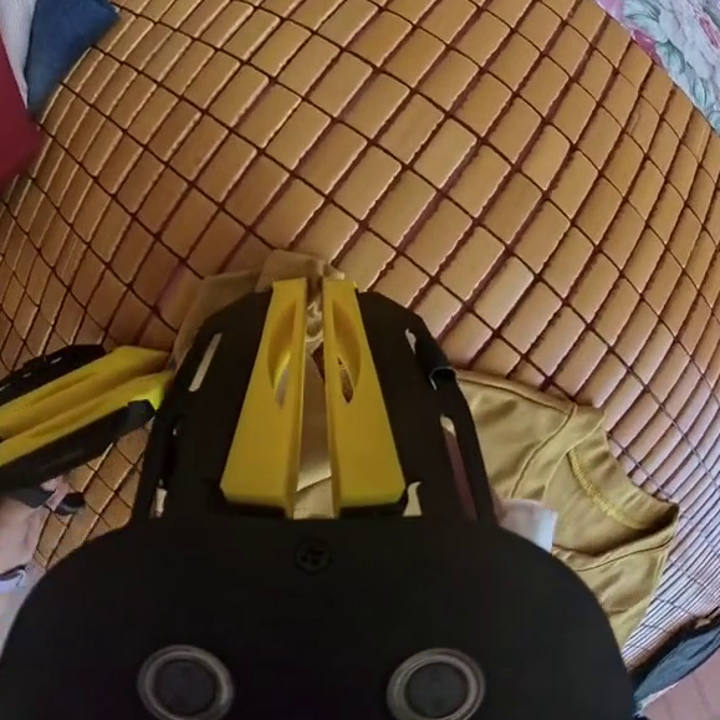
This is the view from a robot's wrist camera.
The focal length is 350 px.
1. The point at (539, 8) vs the point at (116, 509), which is nearer the lens?
The point at (539, 8)
2. How far is the point at (397, 433) from me, looking through this camera?
7.4 cm
3. i need the depth for the point at (442, 244)
17.3 cm
4. Work out whether the point at (300, 144) or the point at (539, 326) is the more distant one.
The point at (539, 326)
5. If you stretched a string from the point at (182, 170) straight to the point at (442, 244), how long would it be?
15.4 cm
6. please estimate depth for the point at (182, 170)
16.1 cm
